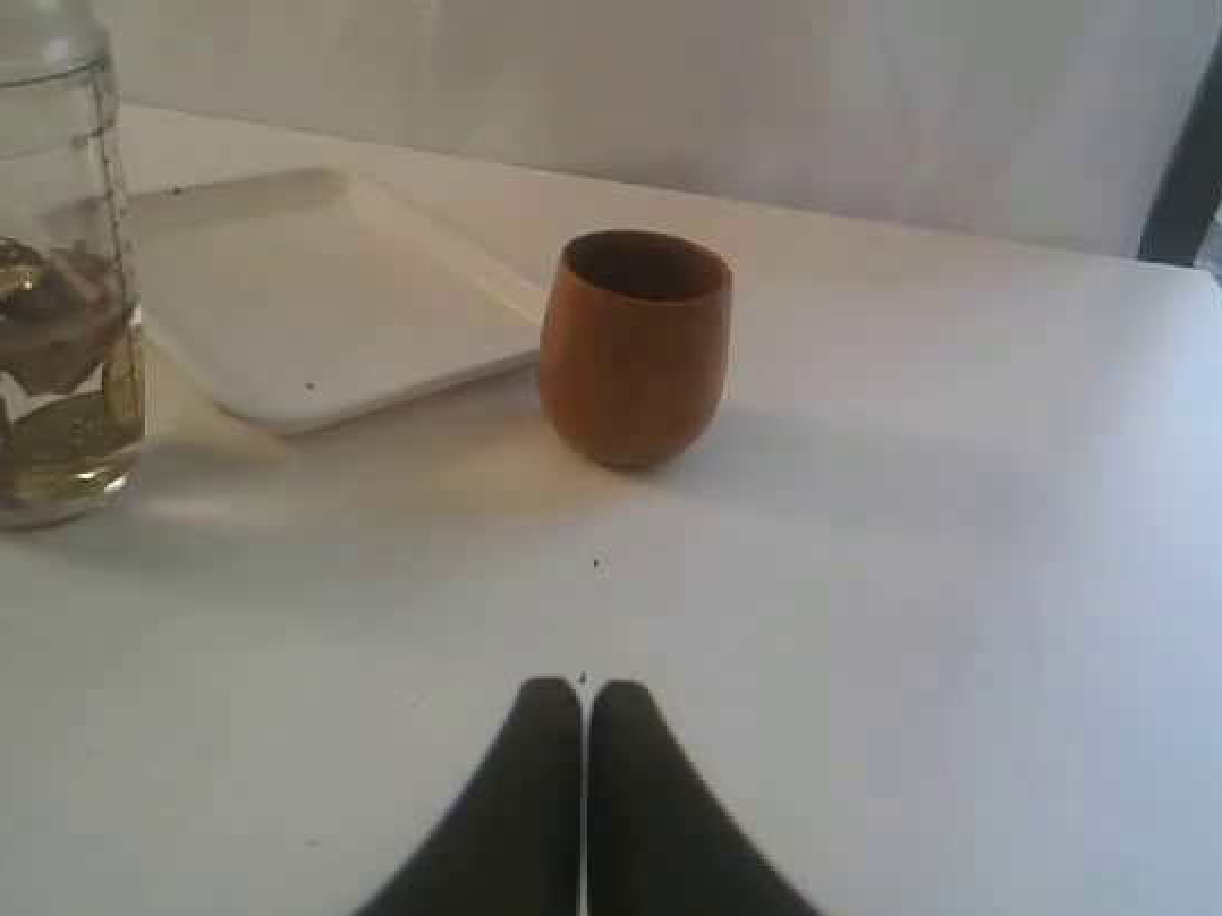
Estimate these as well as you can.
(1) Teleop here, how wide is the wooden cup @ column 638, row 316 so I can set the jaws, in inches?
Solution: The wooden cup @ column 638, row 316 has a width of 2.8 inches.
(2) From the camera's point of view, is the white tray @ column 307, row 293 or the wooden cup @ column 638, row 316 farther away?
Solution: Of the wooden cup @ column 638, row 316 and the white tray @ column 307, row 293, the one with the larger depth is the white tray.
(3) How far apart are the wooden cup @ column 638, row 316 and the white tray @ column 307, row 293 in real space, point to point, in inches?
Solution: The wooden cup @ column 638, row 316 and the white tray @ column 307, row 293 sit about 8.3 inches from each other.
